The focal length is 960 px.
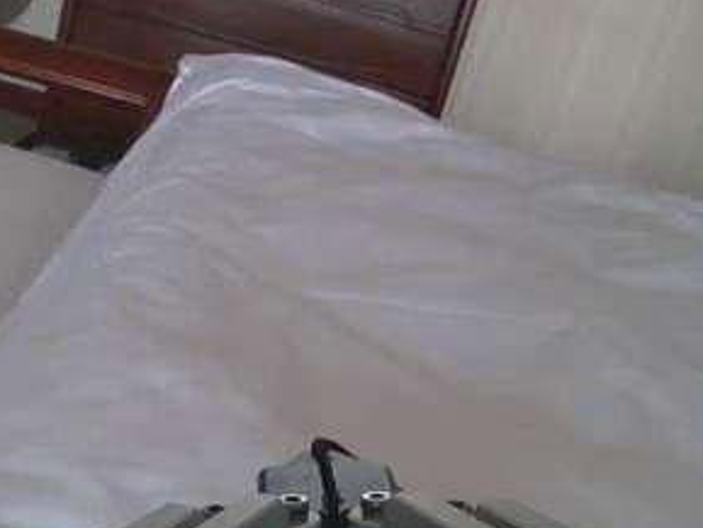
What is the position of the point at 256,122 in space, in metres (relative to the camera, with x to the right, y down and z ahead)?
(-0.100, -0.148, 1.005)

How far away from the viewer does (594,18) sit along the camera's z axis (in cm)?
326.4

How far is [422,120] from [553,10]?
218.8 centimetres

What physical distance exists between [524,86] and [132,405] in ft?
10.139

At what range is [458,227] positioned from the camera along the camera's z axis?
0.777 meters

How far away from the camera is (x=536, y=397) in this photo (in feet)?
1.657

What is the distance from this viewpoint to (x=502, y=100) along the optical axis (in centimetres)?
333.2

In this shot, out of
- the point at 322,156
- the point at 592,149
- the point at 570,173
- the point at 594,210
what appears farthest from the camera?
the point at 592,149

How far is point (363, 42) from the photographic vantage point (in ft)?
9.157

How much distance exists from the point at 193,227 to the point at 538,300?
236 mm

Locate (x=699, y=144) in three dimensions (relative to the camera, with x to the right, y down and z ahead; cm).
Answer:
(118.8, -41.0, 341.0)

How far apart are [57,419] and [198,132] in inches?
23.35

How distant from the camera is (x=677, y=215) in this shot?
118.1 centimetres

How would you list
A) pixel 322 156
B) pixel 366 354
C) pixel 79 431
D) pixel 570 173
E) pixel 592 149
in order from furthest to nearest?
pixel 592 149 > pixel 570 173 > pixel 322 156 > pixel 366 354 > pixel 79 431

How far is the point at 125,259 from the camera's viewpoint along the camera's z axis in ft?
1.806

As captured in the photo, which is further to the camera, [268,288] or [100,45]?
[100,45]

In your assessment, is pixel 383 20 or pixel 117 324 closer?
pixel 117 324

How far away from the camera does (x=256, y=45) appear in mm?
2792

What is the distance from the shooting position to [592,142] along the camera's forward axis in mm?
3392

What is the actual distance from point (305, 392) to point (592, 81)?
3.083 meters

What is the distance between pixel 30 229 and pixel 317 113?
0.344 meters

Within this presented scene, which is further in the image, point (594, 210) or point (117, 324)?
point (594, 210)

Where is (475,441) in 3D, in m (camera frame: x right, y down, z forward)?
(0.055, 0.080, 0.437)
